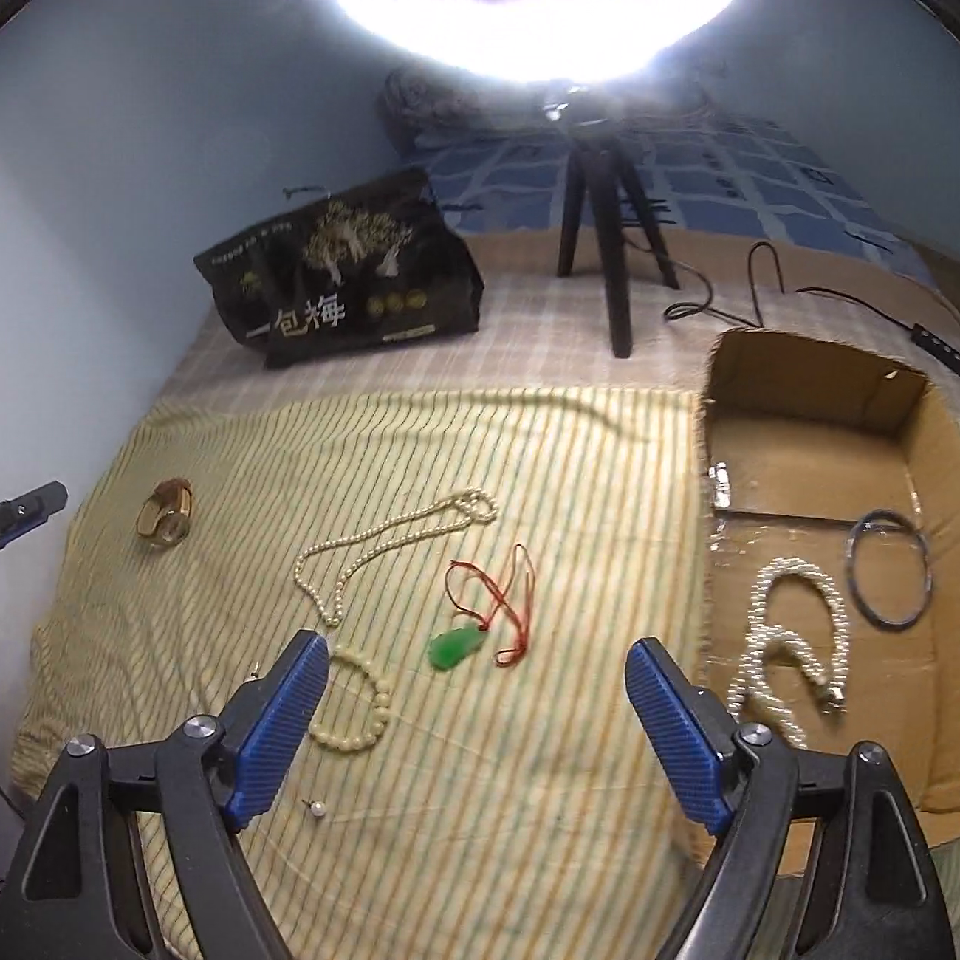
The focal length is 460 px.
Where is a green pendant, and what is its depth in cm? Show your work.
Location: (457, 645)
Edges: (428, 660), (485, 631)
Span in the image = √((485 - 428)² + (660 - 631)²) = 64 px
True span ≈ 3.3 cm
Distance = focal length · true span / span in the image = 460 · 3.3 / 64 = 23.7 cm
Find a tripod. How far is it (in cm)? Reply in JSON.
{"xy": [600, 165], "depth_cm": 23.1}
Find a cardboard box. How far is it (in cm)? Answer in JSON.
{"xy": [818, 435], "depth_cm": 22.5}
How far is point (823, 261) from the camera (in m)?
0.32
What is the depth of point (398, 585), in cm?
25.7
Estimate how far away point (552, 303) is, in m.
0.36
